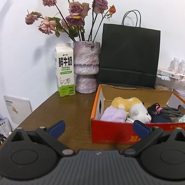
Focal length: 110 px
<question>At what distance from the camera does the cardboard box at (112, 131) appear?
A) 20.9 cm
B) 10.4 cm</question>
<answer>A</answer>
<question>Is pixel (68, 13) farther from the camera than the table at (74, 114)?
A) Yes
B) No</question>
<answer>A</answer>
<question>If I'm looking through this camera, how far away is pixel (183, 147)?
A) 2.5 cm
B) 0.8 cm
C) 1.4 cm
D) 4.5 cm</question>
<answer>D</answer>
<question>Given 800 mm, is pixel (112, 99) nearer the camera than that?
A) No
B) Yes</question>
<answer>B</answer>
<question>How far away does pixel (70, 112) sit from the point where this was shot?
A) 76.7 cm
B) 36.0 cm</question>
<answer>B</answer>
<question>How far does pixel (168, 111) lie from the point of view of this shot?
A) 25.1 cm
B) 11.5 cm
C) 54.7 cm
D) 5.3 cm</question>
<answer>A</answer>
